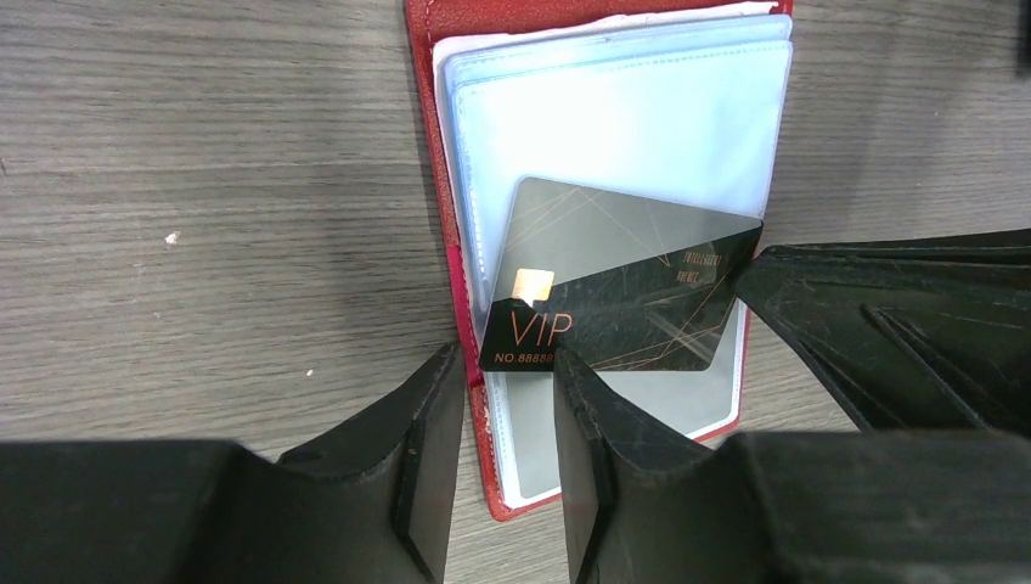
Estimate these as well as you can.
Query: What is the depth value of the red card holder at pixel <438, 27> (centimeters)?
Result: 11.4 centimeters
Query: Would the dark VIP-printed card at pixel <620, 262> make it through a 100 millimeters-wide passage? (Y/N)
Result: Y
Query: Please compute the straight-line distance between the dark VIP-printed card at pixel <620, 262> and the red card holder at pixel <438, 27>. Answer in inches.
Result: 3.0 inches
